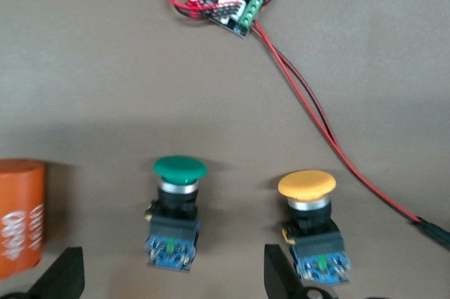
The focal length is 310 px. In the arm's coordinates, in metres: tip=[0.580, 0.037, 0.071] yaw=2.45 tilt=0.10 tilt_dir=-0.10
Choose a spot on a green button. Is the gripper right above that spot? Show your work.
Green button: pixel (175, 215)
Where the gripper would land: (187, 211)
Error right in the picture ≈ -0.009 m
Error up in the picture ≈ -0.003 m
Picture right, in the arm's axes = (cos(yaw), sin(yaw)) = (cos(2.45), sin(2.45)) = (-0.770, 0.638)
Picture up, in the arm's axes = (-sin(yaw), cos(yaw)) = (-0.638, -0.770)
Move = error right * picture right + error up * picture up = -0.009 * (-0.770, 0.638) + (-0.003) * (-0.638, -0.770) = (0.009, -0.003) m
New position = tip + move = (0.580, 0.037) + (0.009, -0.003) = (0.589, 0.034) m
Length of the move = sqrt(0.009^2 + (-0.003)^2) = 0.009 m
Lined up (within 0.02 m)? 0.009 < 0.02, so yes
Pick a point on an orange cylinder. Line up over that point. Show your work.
Orange cylinder: pixel (8, 219)
Where the gripper would land: (187, 211)
Error right in the picture ≈ -0.127 m
Error up in the picture ≈ -0.002 m
Picture right, in the arm's axes = (cos(yaw), sin(yaw)) = (cos(2.45), sin(2.45)) = (-0.770, 0.638)
Picture up, in the arm's axes = (-sin(yaw), cos(yaw)) = (-0.638, -0.770)
Move = error right * picture right + error up * picture up = -0.127 * (-0.770, 0.638) + (-0.002) * (-0.638, -0.770) = (0.099, -0.079) m
New position = tip + move = (0.580, 0.037) + (0.099, -0.079) = (0.679, -0.042) m
Length of the move = sqrt(0.099^2 + (-0.079)^2) = 0.127 m
Lined up to begin with (within 0.02 m)? 0.127 >= 0.02, so no
